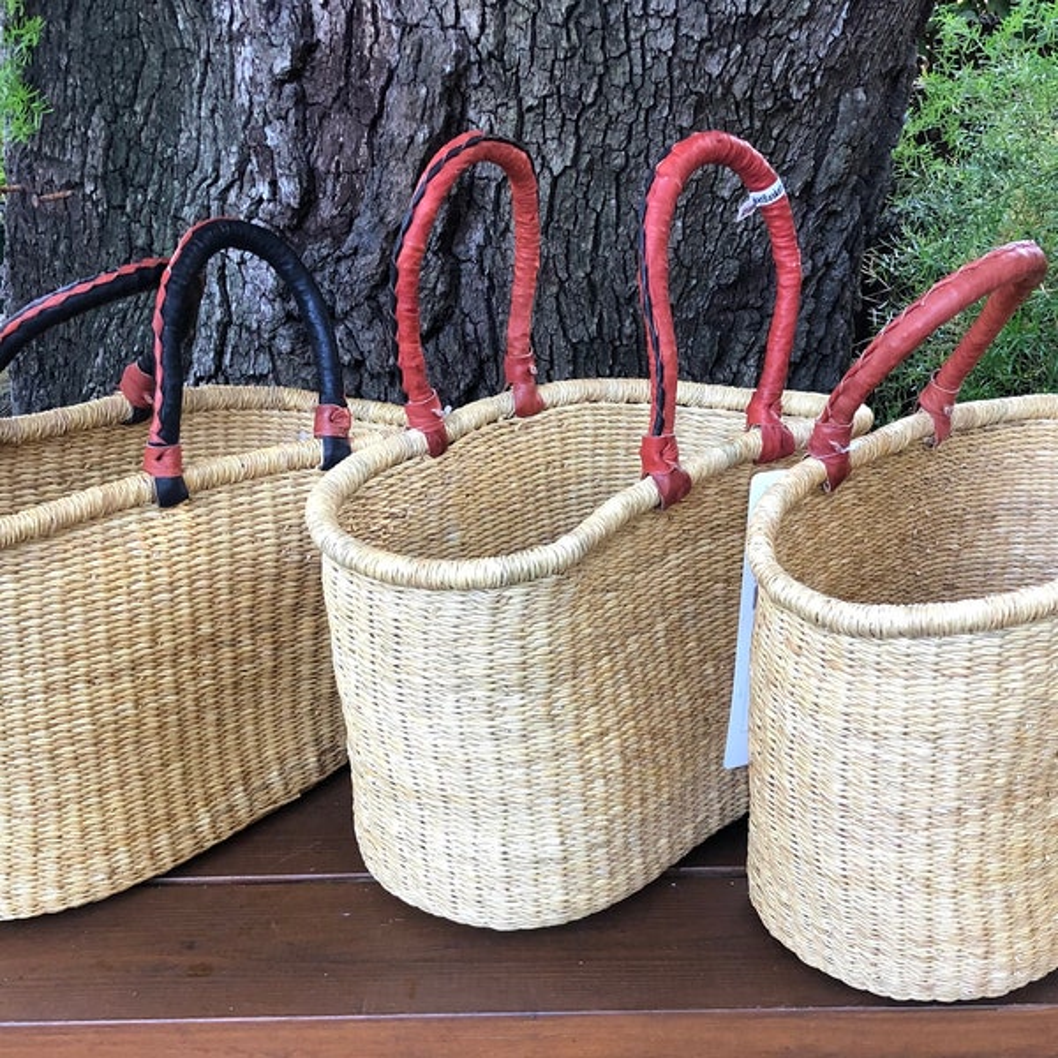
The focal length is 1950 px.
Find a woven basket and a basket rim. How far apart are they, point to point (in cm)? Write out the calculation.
Woven basket: pixel (547, 600), depth ≈ 101.3 cm
Basket rim: pixel (538, 554), depth ≈ 99.5 cm
Gap across the image ≈ 2.4 cm
Depth gap = 101.3 − 99.5 = 1.8 cm
Total distance = √(gap across the image² + depth gap²) = √(2.4² + 1.8²) = 3.0 cm
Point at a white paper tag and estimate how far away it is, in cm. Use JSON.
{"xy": [745, 640], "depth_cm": 112.2}
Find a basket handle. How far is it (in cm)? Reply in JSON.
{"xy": [662, 305], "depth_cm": 105.6}
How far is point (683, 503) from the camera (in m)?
1.09
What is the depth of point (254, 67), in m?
1.25
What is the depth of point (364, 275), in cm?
129.0
